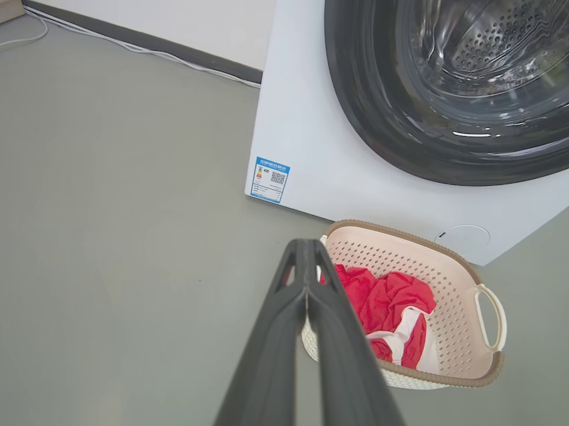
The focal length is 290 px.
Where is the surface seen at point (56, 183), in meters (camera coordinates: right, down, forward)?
(-0.465, -0.061, 0.626)

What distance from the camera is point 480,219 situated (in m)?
0.57

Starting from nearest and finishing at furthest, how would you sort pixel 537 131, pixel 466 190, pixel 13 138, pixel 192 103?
pixel 537 131 → pixel 466 190 → pixel 13 138 → pixel 192 103

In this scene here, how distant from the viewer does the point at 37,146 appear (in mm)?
680

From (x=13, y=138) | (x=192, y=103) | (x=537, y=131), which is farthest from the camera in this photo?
(x=192, y=103)

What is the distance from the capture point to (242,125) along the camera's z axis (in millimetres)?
930

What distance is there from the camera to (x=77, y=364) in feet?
1.38

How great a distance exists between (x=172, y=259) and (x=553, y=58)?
2.328ft

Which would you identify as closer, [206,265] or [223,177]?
[206,265]

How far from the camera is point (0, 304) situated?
0.45 m

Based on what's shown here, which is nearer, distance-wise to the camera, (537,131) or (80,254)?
(537,131)

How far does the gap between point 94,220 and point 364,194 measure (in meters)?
0.54

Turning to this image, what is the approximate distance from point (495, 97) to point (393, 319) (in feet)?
1.31

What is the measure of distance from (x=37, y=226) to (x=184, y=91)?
1.982 feet

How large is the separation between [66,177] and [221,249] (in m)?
0.36

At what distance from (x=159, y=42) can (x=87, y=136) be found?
0.67m

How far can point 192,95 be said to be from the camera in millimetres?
968

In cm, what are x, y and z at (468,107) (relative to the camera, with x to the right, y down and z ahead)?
(29.7, -17.2, 44.9)

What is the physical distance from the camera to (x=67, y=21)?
110.4 cm

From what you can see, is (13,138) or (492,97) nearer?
(492,97)

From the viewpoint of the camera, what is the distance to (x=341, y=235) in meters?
0.53

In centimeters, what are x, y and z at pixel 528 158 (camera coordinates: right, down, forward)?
(40.5, -9.2, 44.5)

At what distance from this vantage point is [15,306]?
45.5 cm
